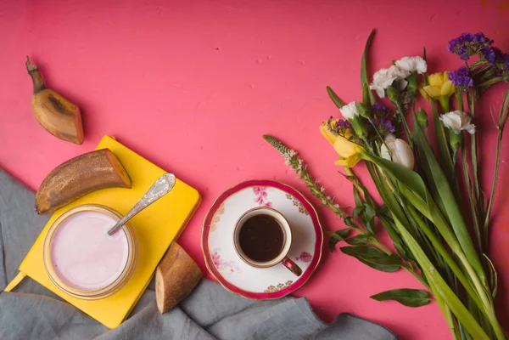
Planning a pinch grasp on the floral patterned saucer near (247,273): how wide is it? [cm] 13.6 cm
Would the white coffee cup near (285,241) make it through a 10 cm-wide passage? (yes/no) yes
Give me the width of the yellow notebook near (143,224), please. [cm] 11.7 cm
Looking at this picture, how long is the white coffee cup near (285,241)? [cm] 8.8 cm
